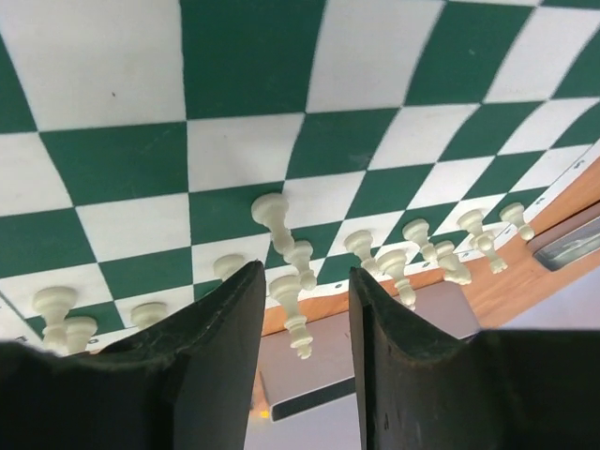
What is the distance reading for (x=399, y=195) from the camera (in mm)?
199

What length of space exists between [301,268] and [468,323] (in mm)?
198

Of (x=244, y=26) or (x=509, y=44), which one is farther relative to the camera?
(x=509, y=44)

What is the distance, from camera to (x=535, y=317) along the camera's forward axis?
654 mm

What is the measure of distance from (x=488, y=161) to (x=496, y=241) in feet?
0.427

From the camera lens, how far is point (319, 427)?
2.355 feet

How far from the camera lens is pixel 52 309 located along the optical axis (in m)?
0.173

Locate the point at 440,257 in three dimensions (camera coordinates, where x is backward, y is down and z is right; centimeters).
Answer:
(-26.8, 2.2, 9.5)

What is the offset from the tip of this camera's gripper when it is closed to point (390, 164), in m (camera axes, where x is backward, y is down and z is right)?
(-0.024, -0.043, 0.037)

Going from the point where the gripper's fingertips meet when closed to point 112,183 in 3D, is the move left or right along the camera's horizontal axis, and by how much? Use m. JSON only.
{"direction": "left", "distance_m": 0.063}

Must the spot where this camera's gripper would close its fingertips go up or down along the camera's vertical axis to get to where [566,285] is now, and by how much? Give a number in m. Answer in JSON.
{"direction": "down", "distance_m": 0.074}

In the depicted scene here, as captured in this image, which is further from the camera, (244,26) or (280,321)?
(280,321)

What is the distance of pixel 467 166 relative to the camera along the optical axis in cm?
19.5

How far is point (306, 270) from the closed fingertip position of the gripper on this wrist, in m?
0.064

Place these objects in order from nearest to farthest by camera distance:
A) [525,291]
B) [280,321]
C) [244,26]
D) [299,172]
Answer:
[244,26], [299,172], [280,321], [525,291]

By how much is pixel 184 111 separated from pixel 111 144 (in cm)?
2.4

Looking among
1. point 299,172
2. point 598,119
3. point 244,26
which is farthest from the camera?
point 598,119

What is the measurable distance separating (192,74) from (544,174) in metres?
0.215

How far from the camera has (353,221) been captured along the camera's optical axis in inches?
8.15

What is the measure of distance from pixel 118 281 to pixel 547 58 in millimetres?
200

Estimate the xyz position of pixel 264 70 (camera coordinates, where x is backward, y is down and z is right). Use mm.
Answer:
(-114, -44, -10)

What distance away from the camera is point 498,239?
304mm

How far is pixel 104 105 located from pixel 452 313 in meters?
0.312

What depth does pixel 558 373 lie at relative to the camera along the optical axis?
0.101 ft

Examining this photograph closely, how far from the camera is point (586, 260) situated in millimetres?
487

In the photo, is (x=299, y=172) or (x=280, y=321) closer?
(x=299, y=172)

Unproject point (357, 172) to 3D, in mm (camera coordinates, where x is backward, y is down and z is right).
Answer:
(-171, -23, 25)
